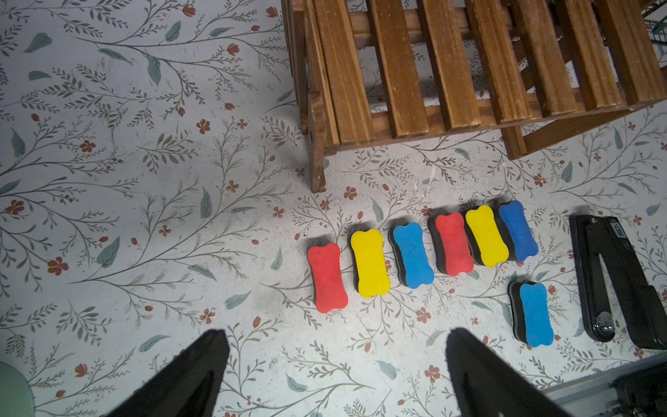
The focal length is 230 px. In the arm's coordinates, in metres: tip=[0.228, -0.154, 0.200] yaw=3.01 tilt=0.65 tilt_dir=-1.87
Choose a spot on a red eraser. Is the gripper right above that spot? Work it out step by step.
Red eraser: at (323, 255)
Spot straight below the gripper: (314, 284)
Error right in the image ≈ 0.009 m
Error up in the image ≈ 0.029 m
Image right, in the arm's axes = (cos(yaw), sin(yaw)) = (cos(3.01), sin(3.01)) = (-0.991, 0.131)
Image up, in the arm's axes = (-sin(yaw), cos(yaw)) = (-0.131, -0.991)
Move = error right * image right + error up * image up = 0.009 * (-0.991, 0.131) + 0.029 * (-0.131, -0.991) = (-0.013, -0.028) m
Goal = tip + move = (0.228, -0.154) + (-0.013, -0.028) = (0.215, -0.182) m
Distance to move = sqrt((-0.013)^2 + (-0.028)^2) = 0.031 m
Lined up (within 0.02 m)? 0.031 >= 0.02, so no
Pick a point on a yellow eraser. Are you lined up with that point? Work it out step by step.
Yellow eraser: at (367, 242)
Spot straight below the gripper: (314, 284)
Error right in the image ≈ 0.060 m
Error up in the image ≈ 0.043 m
Image right, in the arm's axes = (cos(yaw), sin(yaw)) = (cos(3.01), sin(3.01)) = (-0.991, 0.131)
Image up, in the arm's axes = (-sin(yaw), cos(yaw)) = (-0.131, -0.991)
Move = error right * image right + error up * image up = 0.060 * (-0.991, 0.131) + 0.043 * (-0.131, -0.991) = (-0.065, -0.035) m
Goal = tip + move = (0.228, -0.154) + (-0.065, -0.035) = (0.163, -0.189) m
Distance to move = sqrt((-0.065)^2 + (-0.035)^2) = 0.074 m
Lined up (within 0.02 m)? 0.074 >= 0.02, so no
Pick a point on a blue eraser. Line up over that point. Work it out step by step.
Blue eraser: at (510, 212)
Spot straight below the gripper: (314, 284)
Error right in the image ≈ 0.248 m
Error up in the image ≈ 0.079 m
Image right, in the arm's axes = (cos(yaw), sin(yaw)) = (cos(3.01), sin(3.01)) = (-0.991, 0.131)
Image up, in the arm's axes = (-sin(yaw), cos(yaw)) = (-0.131, -0.991)
Move = error right * image right + error up * image up = 0.248 * (-0.991, 0.131) + 0.079 * (-0.131, -0.991) = (-0.256, -0.046) m
Goal = tip + move = (0.228, -0.154) + (-0.256, -0.046) = (-0.028, -0.200) m
Distance to move = sqrt((-0.256)^2 + (-0.046)^2) = 0.260 m
Lined up to begin with (within 0.02 m)? 0.260 >= 0.02, so no
